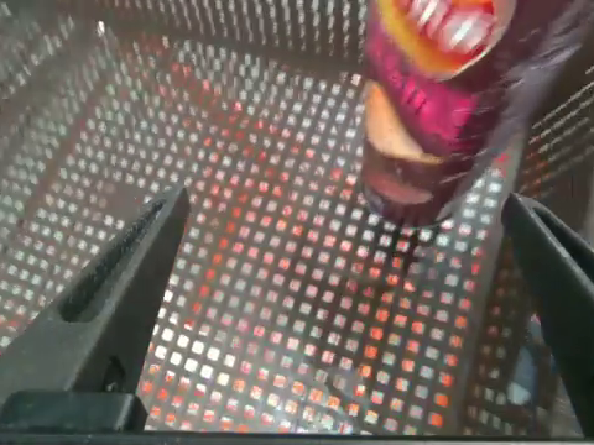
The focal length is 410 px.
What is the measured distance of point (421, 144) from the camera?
161 millimetres

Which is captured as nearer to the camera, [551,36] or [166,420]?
[551,36]

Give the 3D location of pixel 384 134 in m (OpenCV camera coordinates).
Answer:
(0.039, -0.039, 0.179)

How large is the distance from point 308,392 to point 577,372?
0.168 m

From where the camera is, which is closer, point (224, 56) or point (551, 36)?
point (551, 36)

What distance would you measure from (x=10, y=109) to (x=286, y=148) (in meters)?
0.231

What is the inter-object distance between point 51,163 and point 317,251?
21.4 centimetres

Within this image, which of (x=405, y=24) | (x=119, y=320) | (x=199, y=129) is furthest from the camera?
(x=199, y=129)

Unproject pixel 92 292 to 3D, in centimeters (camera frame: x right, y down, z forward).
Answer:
(-4.5, 1.5, 9.0)

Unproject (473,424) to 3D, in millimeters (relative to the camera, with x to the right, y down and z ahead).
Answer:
(92, 105, 204)

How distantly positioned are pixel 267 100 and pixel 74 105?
0.156m

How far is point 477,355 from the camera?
22.4cm

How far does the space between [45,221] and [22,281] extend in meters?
0.043

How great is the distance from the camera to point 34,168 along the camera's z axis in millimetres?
311

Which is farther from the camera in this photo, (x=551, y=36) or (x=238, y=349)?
(x=238, y=349)

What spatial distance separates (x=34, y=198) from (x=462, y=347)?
31.1cm

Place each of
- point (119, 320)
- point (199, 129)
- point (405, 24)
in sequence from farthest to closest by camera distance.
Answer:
point (199, 129) > point (405, 24) > point (119, 320)

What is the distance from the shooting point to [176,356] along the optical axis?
250 mm

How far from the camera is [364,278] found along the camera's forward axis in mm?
249

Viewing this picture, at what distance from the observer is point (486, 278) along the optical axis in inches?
9.37

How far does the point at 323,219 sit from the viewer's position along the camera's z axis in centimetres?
26.6

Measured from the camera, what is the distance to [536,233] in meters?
0.106

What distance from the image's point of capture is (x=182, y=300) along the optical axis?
261 millimetres
